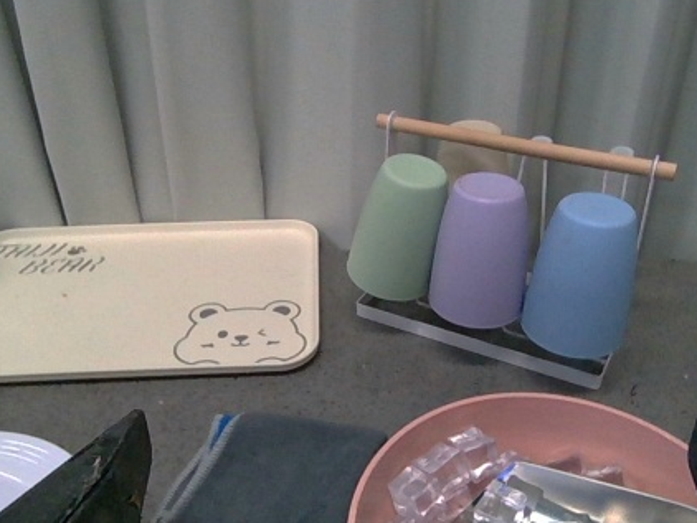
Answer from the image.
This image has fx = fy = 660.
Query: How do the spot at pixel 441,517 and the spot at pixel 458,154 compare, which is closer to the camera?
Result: The spot at pixel 441,517
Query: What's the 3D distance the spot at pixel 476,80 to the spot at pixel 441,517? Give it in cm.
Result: 45.9 cm
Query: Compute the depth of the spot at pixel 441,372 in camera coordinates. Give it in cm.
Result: 55.4 cm
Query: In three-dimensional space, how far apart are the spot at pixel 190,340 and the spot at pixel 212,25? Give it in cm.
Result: 30.3 cm
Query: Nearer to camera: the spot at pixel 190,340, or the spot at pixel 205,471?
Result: The spot at pixel 205,471
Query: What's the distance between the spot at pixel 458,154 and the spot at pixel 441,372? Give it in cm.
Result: 19.4 cm
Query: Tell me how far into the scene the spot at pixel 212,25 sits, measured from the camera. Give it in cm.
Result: 63.9 cm
